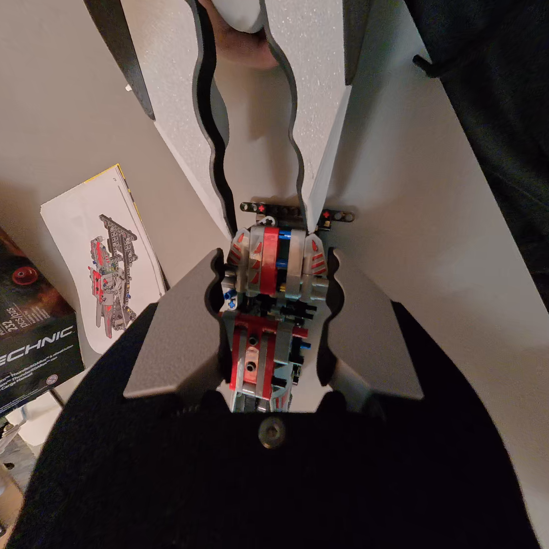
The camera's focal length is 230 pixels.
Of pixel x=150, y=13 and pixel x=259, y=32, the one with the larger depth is pixel x=259, y=32.
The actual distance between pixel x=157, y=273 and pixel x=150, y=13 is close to 20 centimeters.
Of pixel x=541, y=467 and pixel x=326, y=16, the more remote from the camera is pixel x=541, y=467.
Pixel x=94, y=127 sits 22 centimeters from the camera.
